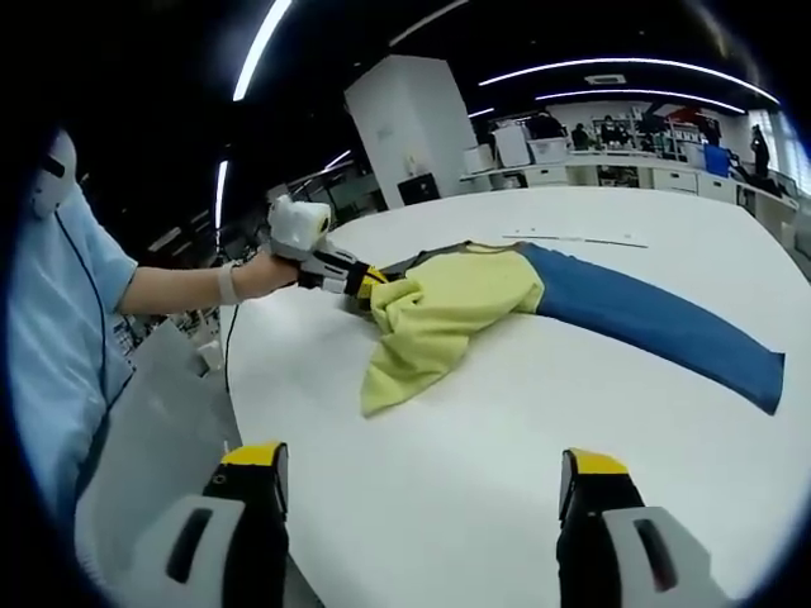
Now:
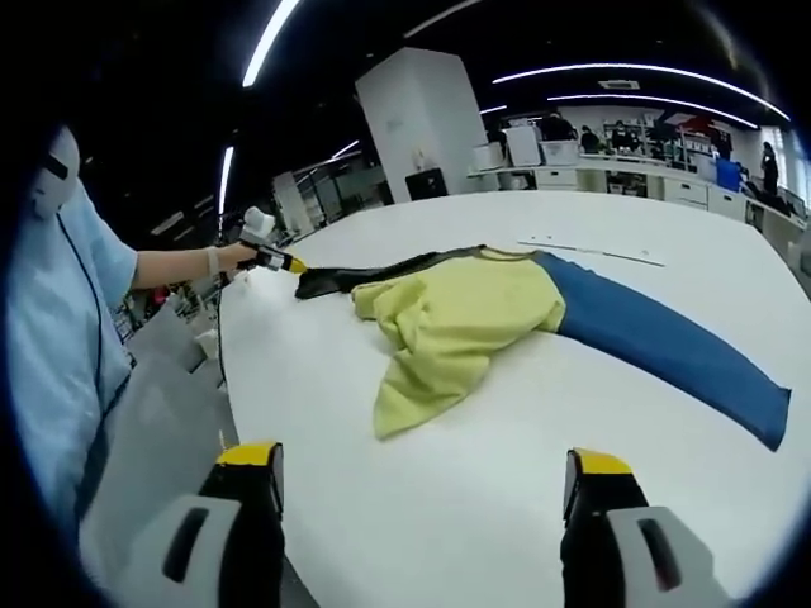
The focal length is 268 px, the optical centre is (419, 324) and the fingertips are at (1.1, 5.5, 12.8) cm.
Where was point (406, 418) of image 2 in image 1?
[390, 396]
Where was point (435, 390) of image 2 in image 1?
[417, 369]
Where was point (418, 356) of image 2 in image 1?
[399, 335]
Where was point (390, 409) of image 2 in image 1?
[376, 389]
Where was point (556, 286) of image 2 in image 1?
[536, 272]
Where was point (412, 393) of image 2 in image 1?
[395, 372]
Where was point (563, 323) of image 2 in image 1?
[541, 304]
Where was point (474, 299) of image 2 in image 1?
[458, 288]
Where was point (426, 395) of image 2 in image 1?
[408, 373]
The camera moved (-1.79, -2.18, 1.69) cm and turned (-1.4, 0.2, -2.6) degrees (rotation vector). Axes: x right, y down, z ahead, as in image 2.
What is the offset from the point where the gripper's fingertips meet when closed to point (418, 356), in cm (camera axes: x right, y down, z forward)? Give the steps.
Match in image 1: (399, 335)
Lens distortion: small
With the camera's turn undone = (399, 335) rotated by (1.4, -0.2, 2.6) degrees = (398, 328)
Parallax in y = 328 - 356 = -28 px
Pixels from centre = 328 - 324 = 4 px
Depth = (focal length · move down - pixels from centre · move ahead) / parallax = (268 · (-2.18) - 4 · 1.69) / (-28) = (-584.24 - 6.76) / (-28) = -591 / (-28) = 21.1 cm
Right of the camera = (x - centre x) · depth / focal length = (418 - 419) · 21.1 / 268 = -0.1 cm
Down from the camera = (y - centre y) · depth / focal length = (356 - 324) · 21.1 / 268 = 2.5 cm
From the fingertips = (right, down, depth) - fingertips = (-0.1, 2.5, 21.1) - (1.1, 5.5, 12.8) = (-1.2, -3.0, 8.3) cm
Between the fingers? no
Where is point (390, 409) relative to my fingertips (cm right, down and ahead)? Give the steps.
Match in image 1: (376, 389)
Lens distortion: small
With the camera's turn undone = (376, 389) rotated by (1.4, -0.2, 2.6) degrees = (373, 380)
Parallax in y = 380 - 409 = -29 px
Pixels from centre = 380 - 324 = 56 px
Depth = (focal length · move down - pixels from centre · move ahead) / parallax = (268 · (-2.18) - 56 · 1.69) / (-29) = (-584.24 - 94.64) / (-29) = -678.88 / (-29) = 23.4 cm
Right of the camera ≈ -2.6 cm
Down from the camera ≈ 7.8 cm
From the fingertips = (right, down, depth) - fingertips = (-2.6, 7.8, 23.4) - (1.1, 5.5, 12.8) = (-3.7, 2.3, 10.6) cm
Between the fingers? no
